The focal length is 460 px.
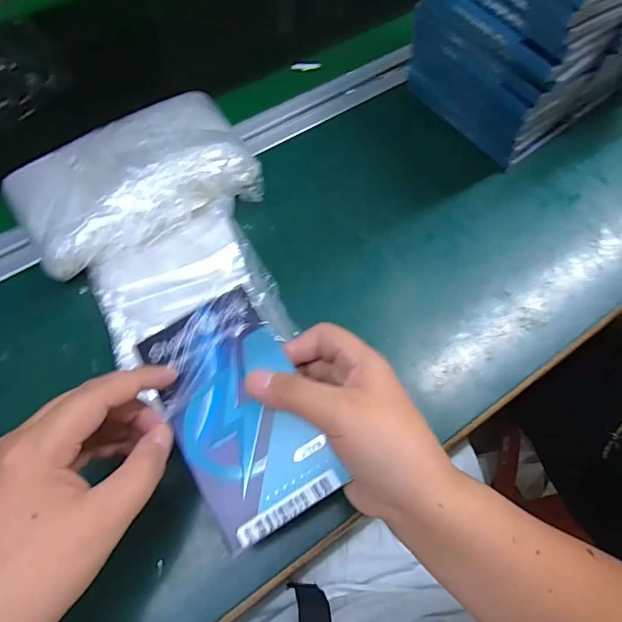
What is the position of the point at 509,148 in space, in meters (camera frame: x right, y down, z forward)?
(0.174, -0.142, 0.402)

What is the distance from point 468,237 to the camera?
0.394 metres

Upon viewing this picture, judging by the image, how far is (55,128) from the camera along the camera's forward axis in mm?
425

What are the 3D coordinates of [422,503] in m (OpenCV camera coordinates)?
(0.055, 0.096, 0.227)

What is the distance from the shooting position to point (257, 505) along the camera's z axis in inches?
9.74

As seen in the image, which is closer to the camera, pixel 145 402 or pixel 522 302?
pixel 145 402

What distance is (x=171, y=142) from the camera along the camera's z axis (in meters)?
0.368

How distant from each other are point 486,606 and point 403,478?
95 mm

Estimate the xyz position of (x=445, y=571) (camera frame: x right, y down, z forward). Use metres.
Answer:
(0.073, 0.142, 0.251)

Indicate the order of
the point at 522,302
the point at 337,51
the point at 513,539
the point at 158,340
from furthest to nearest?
the point at 337,51 → the point at 522,302 → the point at 158,340 → the point at 513,539

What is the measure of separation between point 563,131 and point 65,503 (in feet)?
1.631

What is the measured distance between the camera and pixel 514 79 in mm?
358

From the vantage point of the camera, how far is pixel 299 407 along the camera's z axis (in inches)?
9.61

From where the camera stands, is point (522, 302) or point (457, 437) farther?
point (522, 302)

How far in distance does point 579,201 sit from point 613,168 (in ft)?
0.186

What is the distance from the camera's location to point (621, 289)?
37.2 cm

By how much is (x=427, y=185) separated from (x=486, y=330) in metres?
0.142

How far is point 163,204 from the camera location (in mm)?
356

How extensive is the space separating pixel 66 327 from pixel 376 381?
247 millimetres

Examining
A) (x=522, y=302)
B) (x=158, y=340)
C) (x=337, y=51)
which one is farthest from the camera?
(x=337, y=51)

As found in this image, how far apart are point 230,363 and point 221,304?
3.7cm

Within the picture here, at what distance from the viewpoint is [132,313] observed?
348 millimetres

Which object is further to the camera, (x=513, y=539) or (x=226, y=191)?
(x=226, y=191)
